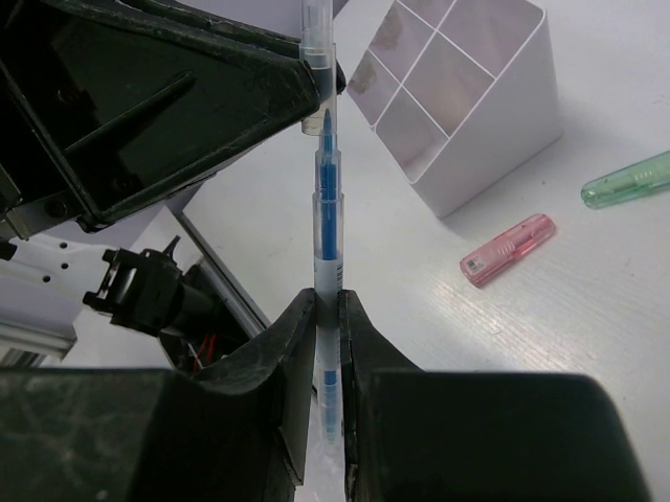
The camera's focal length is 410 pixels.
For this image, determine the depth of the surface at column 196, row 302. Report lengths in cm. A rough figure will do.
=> 49
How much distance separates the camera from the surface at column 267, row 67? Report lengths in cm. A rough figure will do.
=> 10
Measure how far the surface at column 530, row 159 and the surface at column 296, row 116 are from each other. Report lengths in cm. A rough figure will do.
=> 34
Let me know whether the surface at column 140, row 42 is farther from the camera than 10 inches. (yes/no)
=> no
